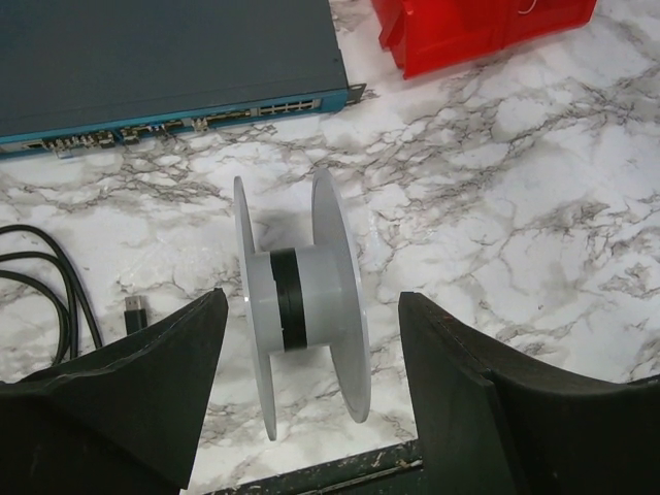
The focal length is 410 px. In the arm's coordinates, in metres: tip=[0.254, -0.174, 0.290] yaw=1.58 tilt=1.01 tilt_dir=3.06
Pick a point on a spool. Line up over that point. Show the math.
Spool: pixel (303, 291)
Spot straight below the gripper: (294, 304)
Gap right in the image ≈ 0.006 m
Gap up in the image ≈ 0.009 m
Image right, in the arm's axes = (cos(yaw), sin(yaw)) = (cos(1.58), sin(1.58)) = (-0.009, 1.000)
Image up, in the arm's axes = (-sin(yaw), cos(yaw)) = (-1.000, -0.009)
Move = gap right * image right + gap up * image up = 0.006 * (-0.009, 1.000) + 0.009 * (-1.000, -0.009) = (-0.009, 0.006) m
Target = tip + move = (0.254, -0.174) + (-0.009, 0.006) = (0.245, -0.168) m
Length of the move = sqrt((-0.009)^2 + 0.006^2) = 0.011 m
Lined up before the move (within 0.02 m)? 0.011 < 0.02, so yes
